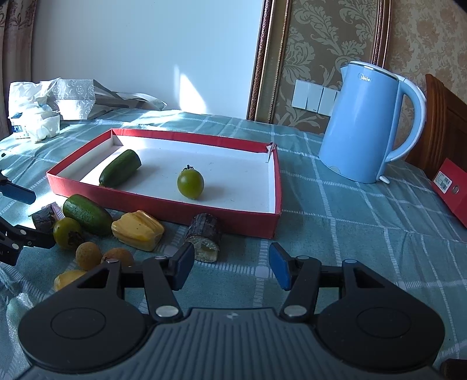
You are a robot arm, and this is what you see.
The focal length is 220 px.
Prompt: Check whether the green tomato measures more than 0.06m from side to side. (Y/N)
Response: N

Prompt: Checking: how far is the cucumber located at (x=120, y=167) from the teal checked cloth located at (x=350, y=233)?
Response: 0.319m

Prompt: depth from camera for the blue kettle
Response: 0.341m

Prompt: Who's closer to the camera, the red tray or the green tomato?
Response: The red tray

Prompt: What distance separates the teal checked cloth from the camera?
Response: 0.254m

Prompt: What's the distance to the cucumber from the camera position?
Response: 0.268m

